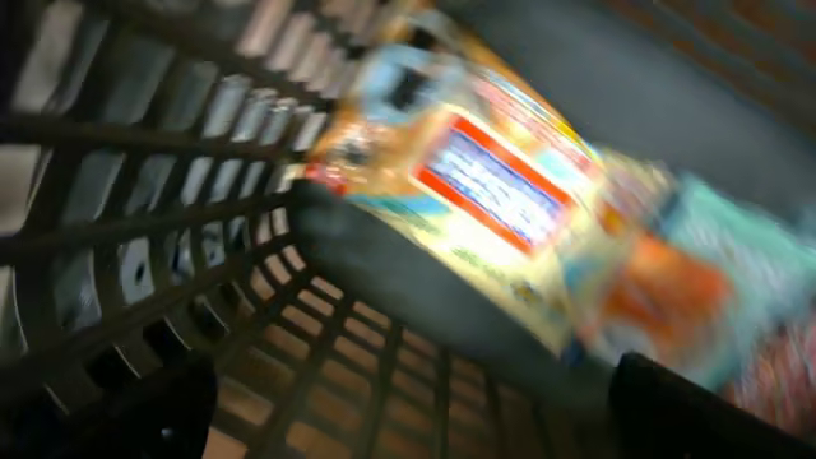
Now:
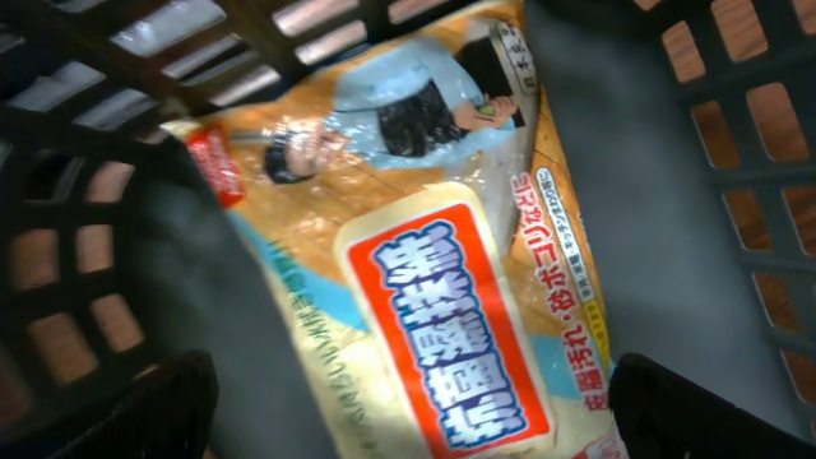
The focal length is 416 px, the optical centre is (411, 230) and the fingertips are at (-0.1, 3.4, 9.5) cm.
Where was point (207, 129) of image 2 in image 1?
[310, 163]
